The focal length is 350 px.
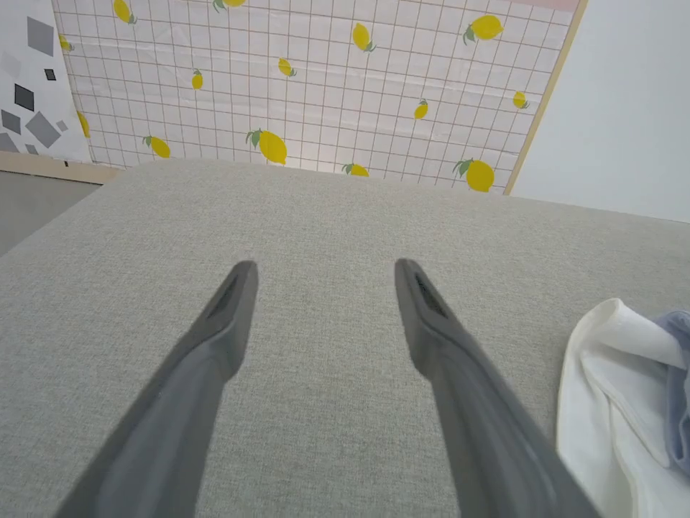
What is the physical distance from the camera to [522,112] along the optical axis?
2.986 ft

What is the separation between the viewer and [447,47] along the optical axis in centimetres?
82.3

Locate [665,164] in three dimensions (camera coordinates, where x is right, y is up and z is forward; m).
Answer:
(1.018, 0.301, 1.142)

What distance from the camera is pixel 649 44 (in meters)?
0.940

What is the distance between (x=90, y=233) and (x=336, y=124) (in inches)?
29.19

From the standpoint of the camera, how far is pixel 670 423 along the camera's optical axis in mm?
222

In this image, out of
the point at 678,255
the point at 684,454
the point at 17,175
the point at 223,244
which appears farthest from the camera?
the point at 17,175

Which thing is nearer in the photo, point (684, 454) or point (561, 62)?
point (684, 454)

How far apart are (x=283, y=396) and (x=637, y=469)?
8.21 inches

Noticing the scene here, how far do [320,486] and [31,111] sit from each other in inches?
51.20

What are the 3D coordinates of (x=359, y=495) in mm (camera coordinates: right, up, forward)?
(7, -121, 182)

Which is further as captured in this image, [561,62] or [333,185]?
[561,62]

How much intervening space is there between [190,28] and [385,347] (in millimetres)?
927

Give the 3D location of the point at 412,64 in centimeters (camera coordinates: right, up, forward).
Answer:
(16.5, 47.4, 84.6)

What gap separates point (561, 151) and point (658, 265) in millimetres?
882

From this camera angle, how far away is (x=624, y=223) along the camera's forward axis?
0.472 metres

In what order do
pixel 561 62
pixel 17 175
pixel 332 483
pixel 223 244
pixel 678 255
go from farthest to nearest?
1. pixel 17 175
2. pixel 561 62
3. pixel 678 255
4. pixel 223 244
5. pixel 332 483

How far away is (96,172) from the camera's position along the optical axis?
41.05 inches

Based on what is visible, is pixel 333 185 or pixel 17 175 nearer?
pixel 333 185

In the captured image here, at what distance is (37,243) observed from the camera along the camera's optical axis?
30.3cm

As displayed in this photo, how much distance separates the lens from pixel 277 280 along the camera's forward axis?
0.929 feet

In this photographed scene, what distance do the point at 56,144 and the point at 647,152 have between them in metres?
1.844

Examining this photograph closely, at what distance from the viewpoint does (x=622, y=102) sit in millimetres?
1029
